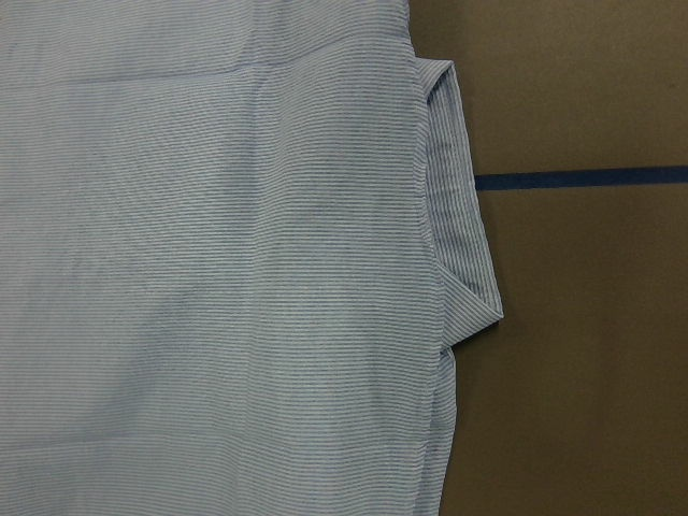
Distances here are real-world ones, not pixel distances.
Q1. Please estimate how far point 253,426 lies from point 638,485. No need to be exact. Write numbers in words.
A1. two hundred thirty-six millimetres

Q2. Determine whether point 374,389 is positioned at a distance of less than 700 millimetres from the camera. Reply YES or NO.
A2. YES

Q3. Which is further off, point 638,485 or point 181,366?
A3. point 181,366

